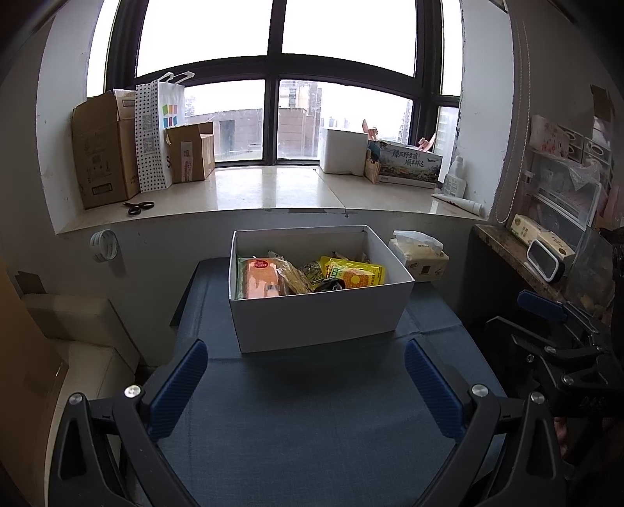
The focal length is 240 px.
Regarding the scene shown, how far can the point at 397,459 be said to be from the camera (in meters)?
0.232

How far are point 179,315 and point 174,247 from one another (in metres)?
0.250

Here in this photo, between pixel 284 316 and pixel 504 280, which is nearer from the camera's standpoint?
pixel 284 316

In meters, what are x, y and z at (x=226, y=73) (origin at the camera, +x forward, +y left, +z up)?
(0.706, 0.339, 0.822)

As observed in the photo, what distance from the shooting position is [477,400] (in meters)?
0.055

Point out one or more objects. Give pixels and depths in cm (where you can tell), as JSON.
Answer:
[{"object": "printed carton", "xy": [410, 162], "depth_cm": 81.5}, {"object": "orange pack", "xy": [259, 279], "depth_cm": 40.0}, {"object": "tissue pack", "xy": [421, 257], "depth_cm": 51.0}, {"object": "stone windowsill", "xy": [273, 191], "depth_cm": 65.3}, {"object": "shelf", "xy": [515, 254]}, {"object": "paper bag", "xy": [160, 137], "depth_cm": 58.7}]

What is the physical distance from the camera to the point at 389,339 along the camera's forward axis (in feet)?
1.347

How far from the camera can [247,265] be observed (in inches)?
17.09

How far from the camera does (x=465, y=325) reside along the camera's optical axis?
1.020 m

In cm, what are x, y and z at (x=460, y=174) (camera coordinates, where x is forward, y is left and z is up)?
(73.8, -59.0, 37.1)

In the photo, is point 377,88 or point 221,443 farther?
point 377,88

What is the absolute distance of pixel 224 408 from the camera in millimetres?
286

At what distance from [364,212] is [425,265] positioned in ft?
0.666

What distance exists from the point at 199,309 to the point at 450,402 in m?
0.466

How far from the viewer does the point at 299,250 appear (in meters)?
0.513

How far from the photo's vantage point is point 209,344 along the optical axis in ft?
1.237

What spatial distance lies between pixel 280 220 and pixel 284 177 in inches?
12.29

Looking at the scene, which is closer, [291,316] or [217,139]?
[291,316]
